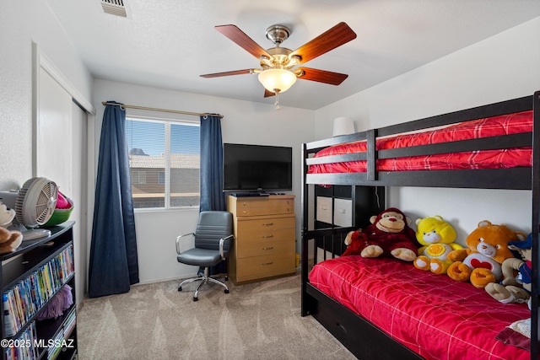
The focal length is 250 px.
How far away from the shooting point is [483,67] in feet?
7.05

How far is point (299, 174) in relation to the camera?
13.4 ft

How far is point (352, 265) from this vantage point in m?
2.28

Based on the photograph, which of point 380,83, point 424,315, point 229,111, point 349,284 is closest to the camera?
point 424,315

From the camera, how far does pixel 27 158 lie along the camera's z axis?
1.50 m

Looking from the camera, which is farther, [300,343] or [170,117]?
[170,117]

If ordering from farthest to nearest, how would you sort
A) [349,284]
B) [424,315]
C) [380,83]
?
[380,83] > [349,284] > [424,315]

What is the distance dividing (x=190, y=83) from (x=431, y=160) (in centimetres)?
274

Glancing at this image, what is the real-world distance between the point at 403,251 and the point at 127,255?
3.09 m

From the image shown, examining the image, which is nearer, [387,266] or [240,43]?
[240,43]

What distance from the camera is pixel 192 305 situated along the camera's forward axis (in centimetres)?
270

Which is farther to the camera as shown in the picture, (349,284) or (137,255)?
(137,255)

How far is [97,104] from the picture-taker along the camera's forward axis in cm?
303

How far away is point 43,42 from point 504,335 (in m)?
3.15

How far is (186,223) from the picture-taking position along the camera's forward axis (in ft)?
11.4

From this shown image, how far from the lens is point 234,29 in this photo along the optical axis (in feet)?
4.93

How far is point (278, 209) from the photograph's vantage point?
3.49m

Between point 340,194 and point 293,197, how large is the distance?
0.65m

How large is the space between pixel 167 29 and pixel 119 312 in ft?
8.77

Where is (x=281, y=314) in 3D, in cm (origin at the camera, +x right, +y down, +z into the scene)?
(11, 134, 253)

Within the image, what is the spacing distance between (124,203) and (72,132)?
0.98 meters

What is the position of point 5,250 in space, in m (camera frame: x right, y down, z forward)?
(-0.97, 0.26, 0.94)

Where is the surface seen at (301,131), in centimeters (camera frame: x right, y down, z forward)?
(52, -79, 420)
